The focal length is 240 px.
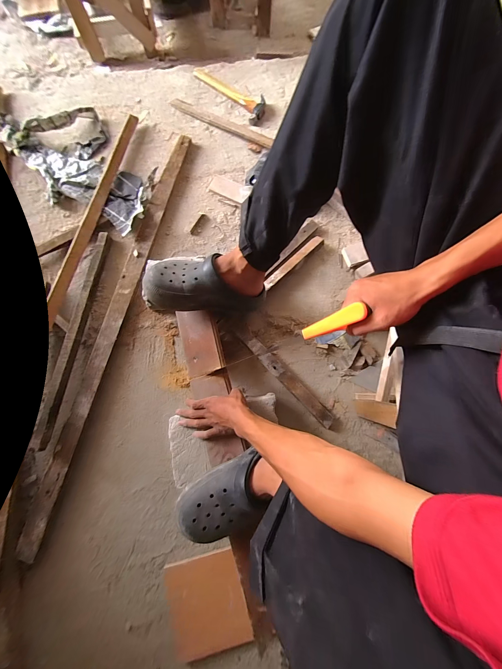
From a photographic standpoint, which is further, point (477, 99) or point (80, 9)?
point (80, 9)

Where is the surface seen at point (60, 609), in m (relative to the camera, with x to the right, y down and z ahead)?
(-0.413, 0.597, 0.531)

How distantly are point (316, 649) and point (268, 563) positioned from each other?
0.107 metres

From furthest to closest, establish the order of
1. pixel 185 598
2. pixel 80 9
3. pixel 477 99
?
pixel 80 9 → pixel 185 598 → pixel 477 99

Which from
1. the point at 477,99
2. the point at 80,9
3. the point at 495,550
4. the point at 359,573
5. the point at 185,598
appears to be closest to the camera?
the point at 495,550

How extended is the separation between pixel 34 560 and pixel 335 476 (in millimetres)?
706

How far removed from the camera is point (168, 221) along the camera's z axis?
0.714 meters

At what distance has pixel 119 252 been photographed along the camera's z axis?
0.698 m

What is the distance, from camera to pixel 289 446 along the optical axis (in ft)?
1.094

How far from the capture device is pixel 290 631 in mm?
238

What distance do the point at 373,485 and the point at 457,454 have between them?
0.101m

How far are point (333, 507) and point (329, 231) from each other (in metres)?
0.696

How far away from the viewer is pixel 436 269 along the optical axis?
0.928 feet

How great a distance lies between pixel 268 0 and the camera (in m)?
0.809

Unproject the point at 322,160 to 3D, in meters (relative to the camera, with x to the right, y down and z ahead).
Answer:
(0.106, -0.257, 0.361)

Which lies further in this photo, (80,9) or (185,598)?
(80,9)

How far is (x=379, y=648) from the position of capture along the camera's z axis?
0.185m

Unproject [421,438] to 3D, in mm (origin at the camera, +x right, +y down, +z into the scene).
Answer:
(201, 122, 288)

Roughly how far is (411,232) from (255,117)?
2.441 feet

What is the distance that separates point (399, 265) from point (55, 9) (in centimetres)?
147.7

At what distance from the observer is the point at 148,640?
0.530 metres

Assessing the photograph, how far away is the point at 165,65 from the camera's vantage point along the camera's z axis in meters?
0.854
